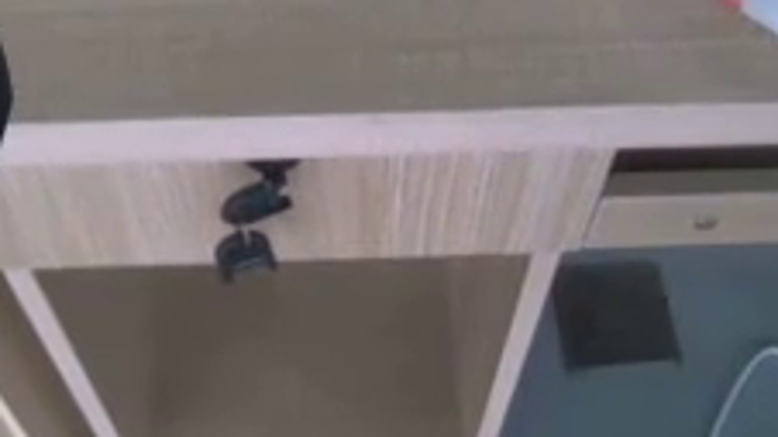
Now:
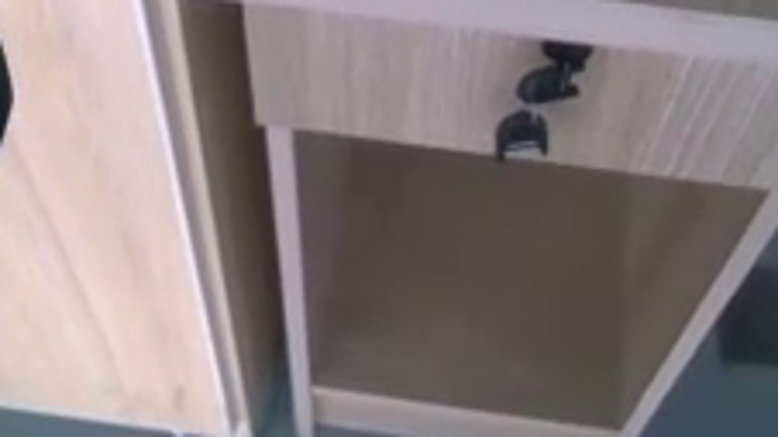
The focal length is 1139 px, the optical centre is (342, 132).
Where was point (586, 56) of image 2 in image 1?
[290, 168]
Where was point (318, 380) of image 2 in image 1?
out of view
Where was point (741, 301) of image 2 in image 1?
[581, 303]
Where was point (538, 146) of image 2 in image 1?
[265, 261]
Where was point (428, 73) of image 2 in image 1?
[137, 201]
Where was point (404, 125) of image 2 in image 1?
[133, 250]
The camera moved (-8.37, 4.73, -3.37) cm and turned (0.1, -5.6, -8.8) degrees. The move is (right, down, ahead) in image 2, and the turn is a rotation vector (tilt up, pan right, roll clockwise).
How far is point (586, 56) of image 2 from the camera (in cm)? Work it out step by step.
In image 1: (290, 168)
Lens distortion: small
With the camera's turn undone = (290, 168) rotated by (-0.1, 5.6, 8.8) degrees = (396, 170)
Parallax in x = 396 - 586 = -190 px
Pixels from centre = 396 - 342 = 54 px
Depth = (focal length * move right - pixels from centre * move ahead) / parallax = (1139 * (-8.37) - 54 * (-3.37)) / (-190) = (-9533.43 - (-181.98)) / (-190) = -9351.45 / (-190) = 49.2 cm
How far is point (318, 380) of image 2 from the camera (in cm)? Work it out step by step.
In image 1: out of view, so can't triangulate
Depth: about 96.4 cm
